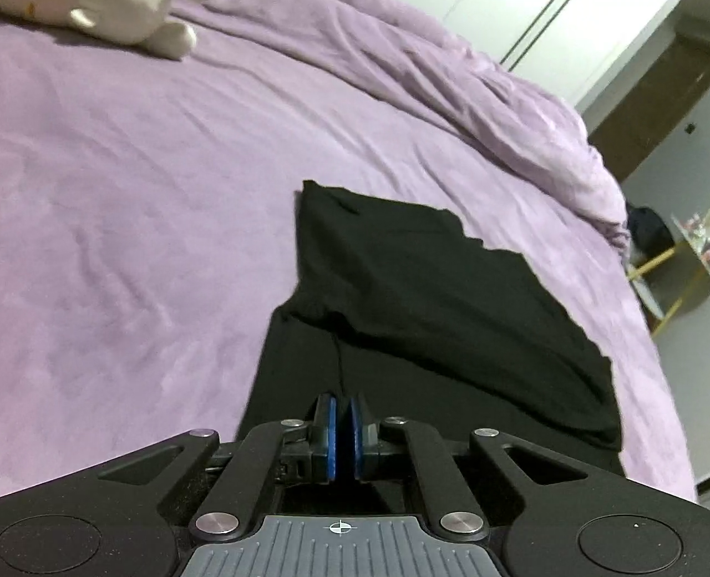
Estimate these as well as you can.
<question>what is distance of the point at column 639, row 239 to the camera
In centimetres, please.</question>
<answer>203.2 centimetres</answer>
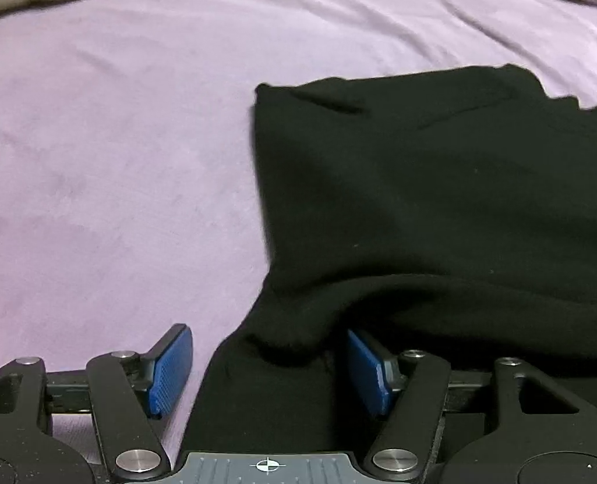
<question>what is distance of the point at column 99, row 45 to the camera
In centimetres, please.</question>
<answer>29.5 centimetres</answer>
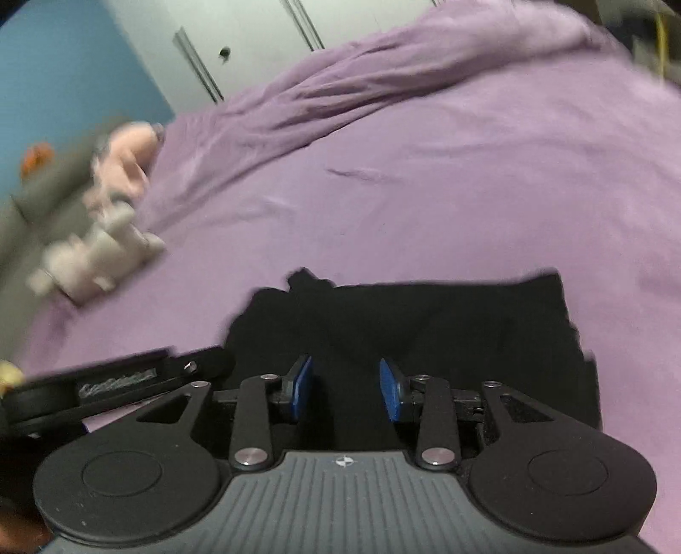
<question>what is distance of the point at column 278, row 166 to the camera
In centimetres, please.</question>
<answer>61.0 centimetres</answer>
